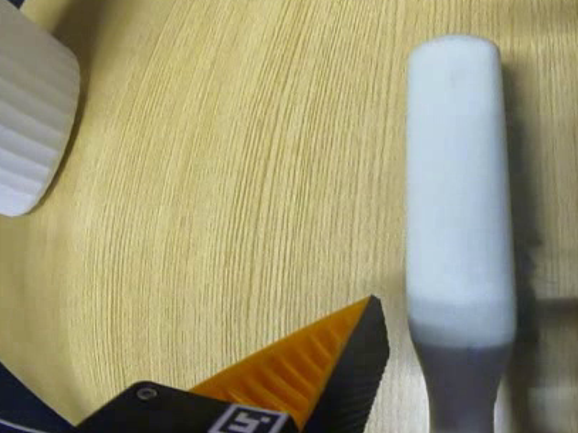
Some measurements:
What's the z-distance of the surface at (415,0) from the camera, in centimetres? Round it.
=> about 20 cm
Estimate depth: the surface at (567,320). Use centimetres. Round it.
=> about 15 cm
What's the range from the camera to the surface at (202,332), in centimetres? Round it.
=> about 24 cm
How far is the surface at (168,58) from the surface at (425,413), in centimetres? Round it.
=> about 28 cm
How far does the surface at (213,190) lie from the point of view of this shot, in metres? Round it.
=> about 0.25 m
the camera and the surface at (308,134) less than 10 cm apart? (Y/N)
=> N
